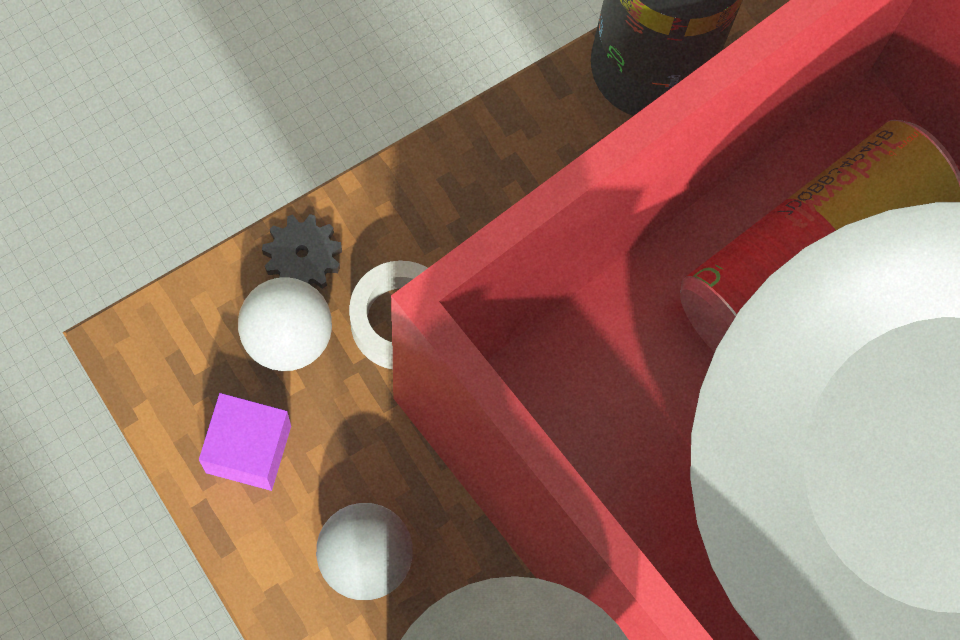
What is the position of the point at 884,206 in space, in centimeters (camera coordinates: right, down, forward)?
(18.3, -5.1, 83.4)

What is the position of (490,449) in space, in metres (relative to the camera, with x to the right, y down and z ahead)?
(0.004, 0.051, 0.725)

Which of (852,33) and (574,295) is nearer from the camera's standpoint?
(852,33)

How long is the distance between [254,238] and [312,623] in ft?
0.604

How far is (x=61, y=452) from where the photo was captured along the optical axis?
5.843ft

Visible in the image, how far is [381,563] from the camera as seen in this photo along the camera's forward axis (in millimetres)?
797

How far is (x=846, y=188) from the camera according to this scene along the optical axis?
0.837 m

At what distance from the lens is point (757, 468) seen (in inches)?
28.48

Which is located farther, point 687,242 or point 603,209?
point 687,242

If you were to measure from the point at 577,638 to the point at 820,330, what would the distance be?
20.8 centimetres

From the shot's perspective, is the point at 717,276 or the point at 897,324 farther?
the point at 717,276

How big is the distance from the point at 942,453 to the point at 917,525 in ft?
0.097

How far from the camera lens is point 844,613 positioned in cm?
71.5

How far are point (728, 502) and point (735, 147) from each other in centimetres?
19.3

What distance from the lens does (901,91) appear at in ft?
2.946

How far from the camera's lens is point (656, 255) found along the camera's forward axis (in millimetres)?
879

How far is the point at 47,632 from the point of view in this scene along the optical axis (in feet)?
5.690
